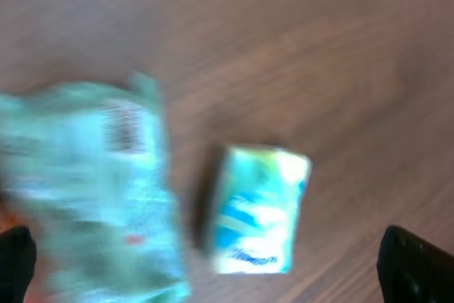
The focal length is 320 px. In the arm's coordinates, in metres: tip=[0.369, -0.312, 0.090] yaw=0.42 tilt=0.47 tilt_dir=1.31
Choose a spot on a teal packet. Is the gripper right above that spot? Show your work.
Teal packet: at (264, 174)
Going straight down, the gripper lands at: (145, 182)
Error right in the picture ≈ 0.066 m
Error up in the picture ≈ 0.002 m
Picture right, in the arm's axes = (cos(yaw), sin(yaw)) = (cos(0.42), sin(0.42)) = (0.913, 0.408)
Picture up, in the arm's axes = (-sin(yaw), cos(yaw)) = (-0.408, 0.913)
Move = error right × picture right + error up × picture up = 0.066 × (0.913, 0.408) + 0.002 × (-0.408, 0.913) = (0.059, 0.029) m
Goal = tip + move = (0.369, -0.312) + (0.059, 0.029) = (0.428, -0.283) m
Length of the move = √(0.059² + 0.029²) = 0.066 m
Lined up (within 0.02 m)? 0.066 ≥ 0.02, so no
